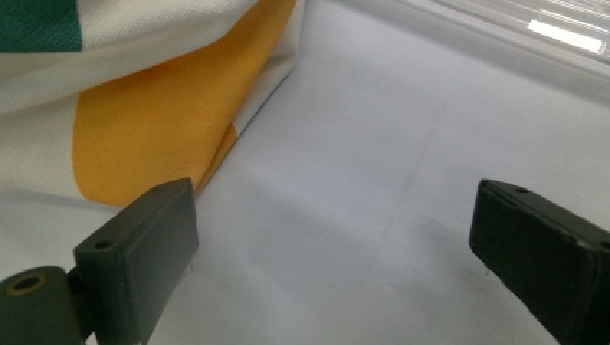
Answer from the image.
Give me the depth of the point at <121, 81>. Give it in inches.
about 4.4 inches
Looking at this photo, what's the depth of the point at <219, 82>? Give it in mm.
about 114 millimeters
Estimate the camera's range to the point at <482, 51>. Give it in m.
about 0.148 meters
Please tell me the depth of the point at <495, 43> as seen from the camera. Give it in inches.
about 5.9 inches
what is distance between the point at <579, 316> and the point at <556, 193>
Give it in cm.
about 7.2 centimeters
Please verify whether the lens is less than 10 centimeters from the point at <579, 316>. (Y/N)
Y
